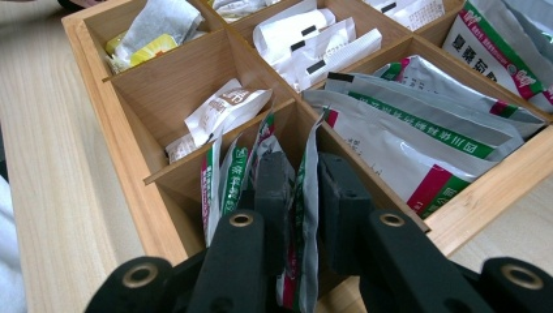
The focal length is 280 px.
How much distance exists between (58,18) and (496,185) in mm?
431

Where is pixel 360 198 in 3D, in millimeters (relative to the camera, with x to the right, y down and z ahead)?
(21, 10, 69)

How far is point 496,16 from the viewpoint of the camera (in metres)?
0.123

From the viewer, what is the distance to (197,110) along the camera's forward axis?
0.596 feet

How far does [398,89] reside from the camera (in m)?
0.112

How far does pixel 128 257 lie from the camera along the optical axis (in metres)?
0.168

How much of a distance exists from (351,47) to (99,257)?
186 millimetres

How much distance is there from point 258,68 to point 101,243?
5.66 inches

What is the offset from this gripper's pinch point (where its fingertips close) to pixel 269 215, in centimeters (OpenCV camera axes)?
(-1.1, 0.6, -4.1)

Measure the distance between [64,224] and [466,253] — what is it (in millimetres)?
243

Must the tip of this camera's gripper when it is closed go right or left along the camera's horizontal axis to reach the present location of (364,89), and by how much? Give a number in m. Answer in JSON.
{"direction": "right", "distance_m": 0.027}

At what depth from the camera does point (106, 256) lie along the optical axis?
0.558ft

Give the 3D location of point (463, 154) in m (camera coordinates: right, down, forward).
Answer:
(0.066, -0.001, 0.099)

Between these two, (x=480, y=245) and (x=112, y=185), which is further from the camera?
(x=112, y=185)

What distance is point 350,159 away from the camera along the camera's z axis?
0.105 meters

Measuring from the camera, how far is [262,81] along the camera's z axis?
5.76 inches

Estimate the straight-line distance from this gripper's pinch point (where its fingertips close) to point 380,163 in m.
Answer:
0.038

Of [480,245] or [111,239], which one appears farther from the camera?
[111,239]

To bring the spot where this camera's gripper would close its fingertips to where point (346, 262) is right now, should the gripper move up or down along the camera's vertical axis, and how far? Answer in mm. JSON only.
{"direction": "down", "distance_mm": 19}

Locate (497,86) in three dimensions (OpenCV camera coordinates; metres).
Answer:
(0.093, -0.029, 0.117)

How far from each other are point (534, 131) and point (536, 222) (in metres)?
0.086

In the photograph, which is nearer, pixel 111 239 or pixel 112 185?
pixel 111 239

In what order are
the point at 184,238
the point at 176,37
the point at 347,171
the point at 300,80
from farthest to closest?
1. the point at 176,37
2. the point at 300,80
3. the point at 184,238
4. the point at 347,171

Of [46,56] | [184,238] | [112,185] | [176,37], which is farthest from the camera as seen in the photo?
[46,56]

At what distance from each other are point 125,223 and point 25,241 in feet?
0.213

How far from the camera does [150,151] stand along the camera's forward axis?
140mm

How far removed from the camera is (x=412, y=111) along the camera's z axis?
0.365ft
